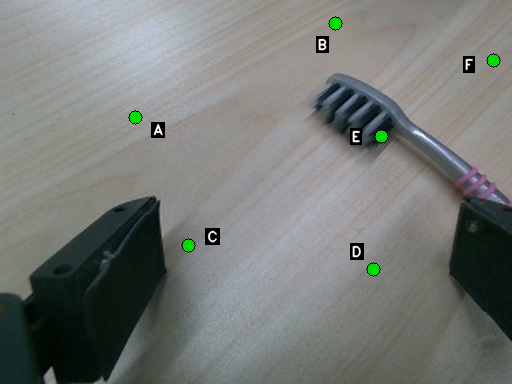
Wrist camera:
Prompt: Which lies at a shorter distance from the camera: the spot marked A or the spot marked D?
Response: spot marked D

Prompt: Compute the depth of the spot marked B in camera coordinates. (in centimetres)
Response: 15.1

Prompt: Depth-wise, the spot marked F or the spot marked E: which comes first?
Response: spot marked E

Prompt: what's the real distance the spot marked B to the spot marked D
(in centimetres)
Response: 11.0

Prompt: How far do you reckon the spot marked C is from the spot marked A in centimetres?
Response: 5.5

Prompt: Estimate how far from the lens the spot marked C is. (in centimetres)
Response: 10.5

